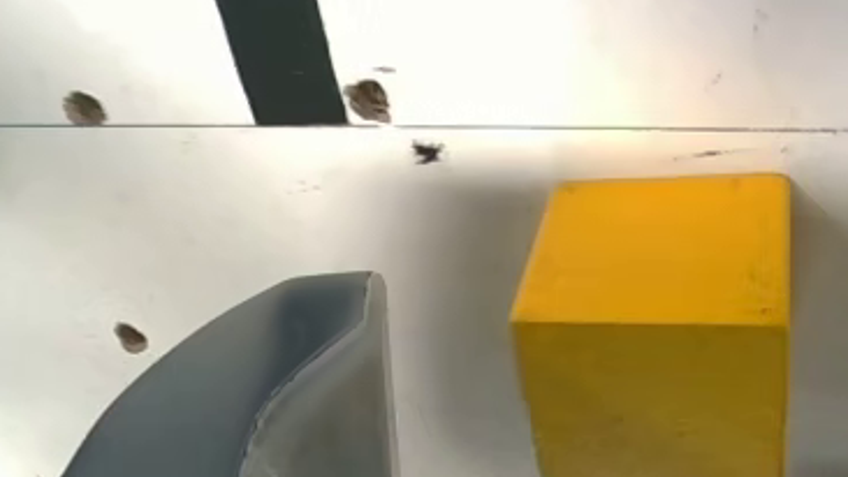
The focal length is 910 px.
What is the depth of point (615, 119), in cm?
15.4
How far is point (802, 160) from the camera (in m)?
0.148
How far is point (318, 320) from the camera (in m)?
0.106
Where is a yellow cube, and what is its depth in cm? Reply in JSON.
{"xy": [654, 341], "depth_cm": 13.3}
